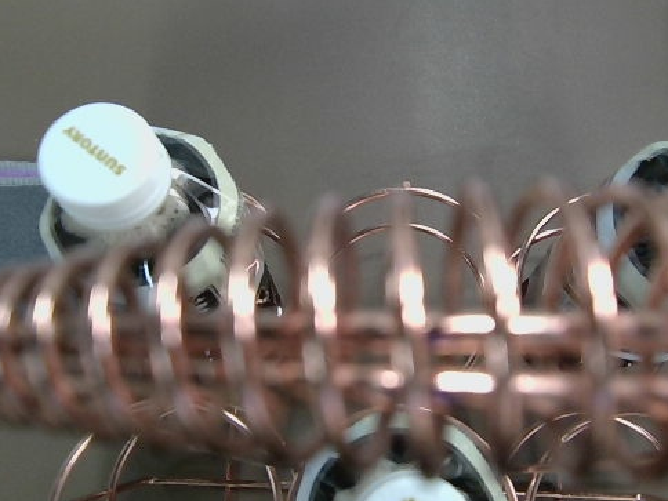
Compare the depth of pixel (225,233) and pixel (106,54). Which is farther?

pixel (106,54)

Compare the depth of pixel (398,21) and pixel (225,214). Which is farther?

pixel (398,21)

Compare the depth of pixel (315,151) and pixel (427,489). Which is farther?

pixel (315,151)

